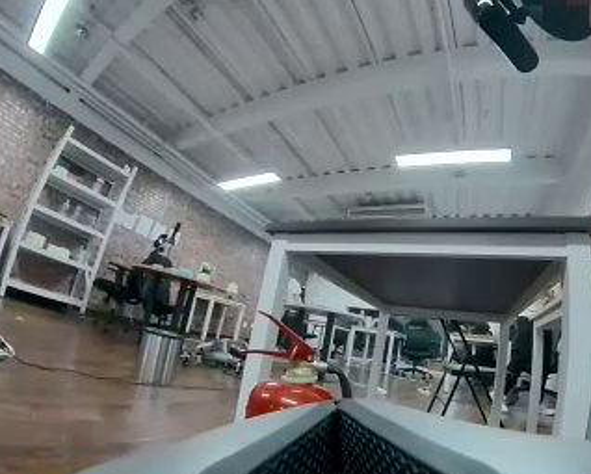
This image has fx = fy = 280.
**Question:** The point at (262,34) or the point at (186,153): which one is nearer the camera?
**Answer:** The point at (262,34).

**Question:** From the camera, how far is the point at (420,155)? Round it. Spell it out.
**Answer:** Two hundred sixty-nine centimetres.

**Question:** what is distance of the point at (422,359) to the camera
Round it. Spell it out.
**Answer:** Four hundred fifty-four centimetres.

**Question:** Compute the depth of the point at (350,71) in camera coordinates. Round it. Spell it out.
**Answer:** Two hundred fifty-nine centimetres.

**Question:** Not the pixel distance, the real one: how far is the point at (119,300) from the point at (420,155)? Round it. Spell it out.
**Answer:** Three hundred fifty-seven centimetres.

